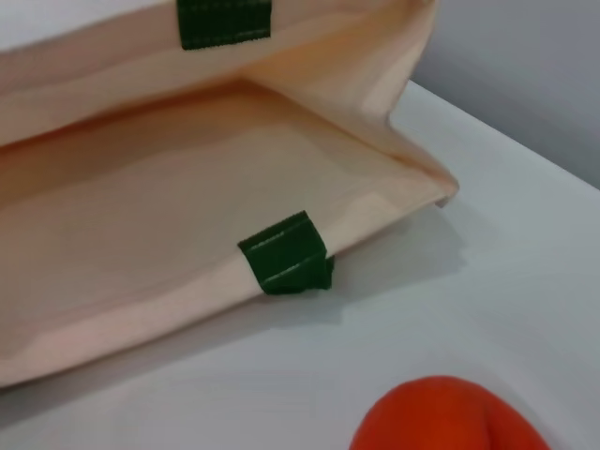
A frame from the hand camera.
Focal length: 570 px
1. Of point (408, 266) and point (239, 426), which sits deeper in the scene?
point (408, 266)
2. Of point (277, 385) and point (393, 274), which sits deeper in the scene?
point (393, 274)
3. Of point (351, 306) and point (529, 19), which sits deeper in the scene?
point (529, 19)
4. distance from camera to point (371, 346)?
27.6 cm
5. Any idea how far point (393, 274) is from point (529, 19)?
18.4 cm
